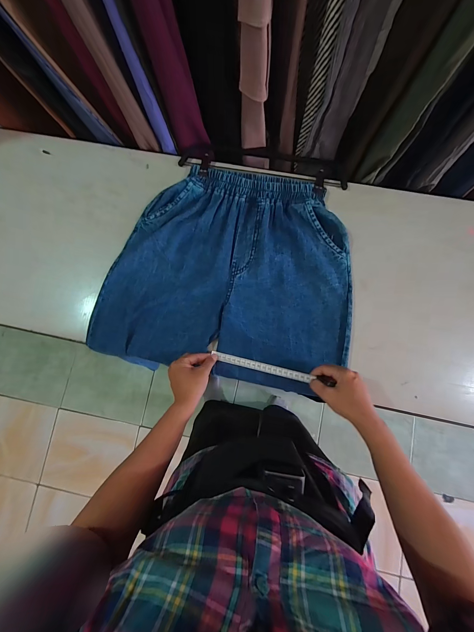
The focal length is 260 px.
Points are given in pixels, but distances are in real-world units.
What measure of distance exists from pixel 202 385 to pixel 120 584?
266 millimetres

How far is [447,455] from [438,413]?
920mm

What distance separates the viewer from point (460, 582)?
0.880 ft

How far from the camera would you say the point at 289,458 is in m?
0.40

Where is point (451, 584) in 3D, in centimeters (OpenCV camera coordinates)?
(22.2, 27.7, 27.0)

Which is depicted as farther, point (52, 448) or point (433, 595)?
point (52, 448)

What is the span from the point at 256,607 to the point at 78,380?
1285mm

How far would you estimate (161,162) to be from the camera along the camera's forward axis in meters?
0.59

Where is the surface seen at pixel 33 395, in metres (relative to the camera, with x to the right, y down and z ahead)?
(-1.001, 0.392, 1.287)

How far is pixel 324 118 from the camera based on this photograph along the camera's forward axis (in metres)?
0.46

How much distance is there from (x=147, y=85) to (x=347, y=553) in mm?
694

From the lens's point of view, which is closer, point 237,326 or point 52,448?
point 237,326

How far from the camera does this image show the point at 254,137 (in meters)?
0.53

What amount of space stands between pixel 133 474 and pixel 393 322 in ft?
1.72

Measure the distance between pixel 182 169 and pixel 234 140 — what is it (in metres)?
0.13

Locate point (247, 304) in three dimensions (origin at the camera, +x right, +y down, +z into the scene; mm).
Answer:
(21, -24, 524)

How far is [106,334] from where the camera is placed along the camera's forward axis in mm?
530

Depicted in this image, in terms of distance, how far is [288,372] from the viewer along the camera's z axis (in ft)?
1.55

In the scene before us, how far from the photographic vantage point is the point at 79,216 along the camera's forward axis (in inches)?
24.08

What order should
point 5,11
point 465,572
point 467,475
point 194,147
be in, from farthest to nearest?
point 467,475
point 194,147
point 5,11
point 465,572

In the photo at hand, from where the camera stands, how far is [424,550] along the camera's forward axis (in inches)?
11.64

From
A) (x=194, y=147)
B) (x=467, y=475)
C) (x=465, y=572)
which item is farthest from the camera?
(x=467, y=475)

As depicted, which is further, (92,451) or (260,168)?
(92,451)
